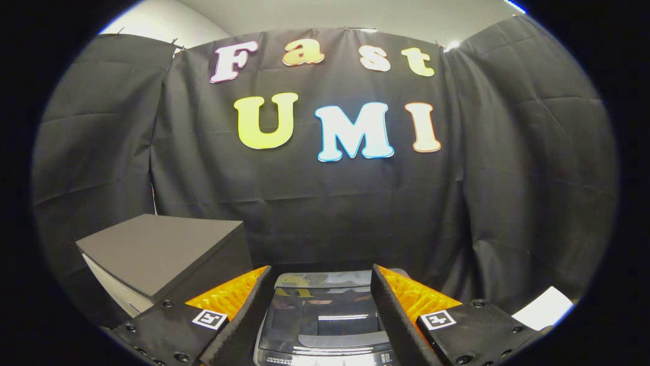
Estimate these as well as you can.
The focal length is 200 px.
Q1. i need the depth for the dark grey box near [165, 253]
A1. 9.4 inches

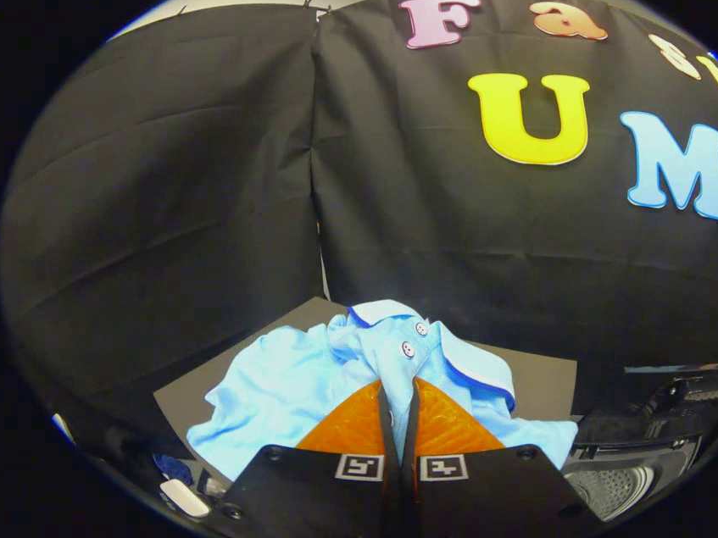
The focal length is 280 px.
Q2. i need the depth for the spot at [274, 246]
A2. 29.0 inches

